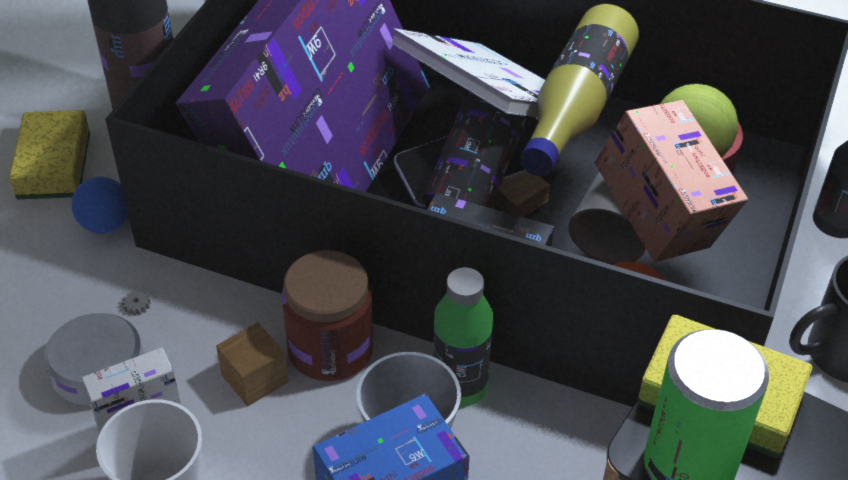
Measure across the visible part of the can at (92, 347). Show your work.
Physical size ≈ 8.6 cm
Edge pixels: (53, 386), (123, 319)
Apparent size = √((123 − 53)² + (386 − 319)²) = 97 px
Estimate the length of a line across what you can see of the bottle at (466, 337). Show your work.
Physical size ≈ 4.8 cm
Edge pixels: (434, 336), (491, 338)
Apparent size = √((491 − 434)² + (338 − 336)²) = 57 px
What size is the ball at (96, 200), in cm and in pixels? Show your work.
Physical size ≈ 5.5 cm
Edge pixels: (91, 178), (104, 233)
Apparent size = √((104 − 91)² + (233 − 178)²) = 57 px
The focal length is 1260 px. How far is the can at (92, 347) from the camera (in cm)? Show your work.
Depth = focal length × physical size ÷ apparent size = 1260 × 8.6 ÷ 97 = 111.7 cm
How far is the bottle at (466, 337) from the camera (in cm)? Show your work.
Depth = focal length × physical size ÷ apparent size = 1260 × 4.8 ÷ 57 = 106.1 cm
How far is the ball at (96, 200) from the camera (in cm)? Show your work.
Depth = focal length × physical size ÷ apparent size = 1260 × 5.5 ÷ 57 = 121.6 cm
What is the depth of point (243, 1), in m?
1.315
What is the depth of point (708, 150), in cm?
108.9
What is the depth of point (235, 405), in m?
1.126
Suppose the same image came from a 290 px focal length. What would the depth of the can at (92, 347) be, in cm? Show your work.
Depth = focal length × physical size ÷ apparent size = 290 × 8.6 ÷ 97 = 25.7 cm
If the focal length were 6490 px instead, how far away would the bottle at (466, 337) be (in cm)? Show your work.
Depth = focal length × physical size ÷ apparent size = 6490 × 4.8 ÷ 57 = 546.5 cm
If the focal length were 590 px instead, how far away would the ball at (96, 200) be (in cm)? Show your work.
Depth = focal length × physical size ÷ apparent size = 590 × 5.5 ÷ 57 = 56.9 cm
